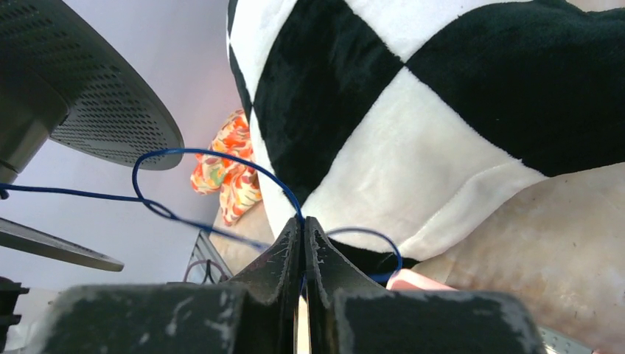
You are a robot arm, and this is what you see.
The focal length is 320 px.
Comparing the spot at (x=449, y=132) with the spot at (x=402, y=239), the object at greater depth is the spot at (x=402, y=239).
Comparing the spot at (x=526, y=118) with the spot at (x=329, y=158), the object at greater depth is the spot at (x=329, y=158).
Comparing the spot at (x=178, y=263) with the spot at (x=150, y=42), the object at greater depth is the spot at (x=178, y=263).
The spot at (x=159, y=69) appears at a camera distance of seventy-one centimetres.
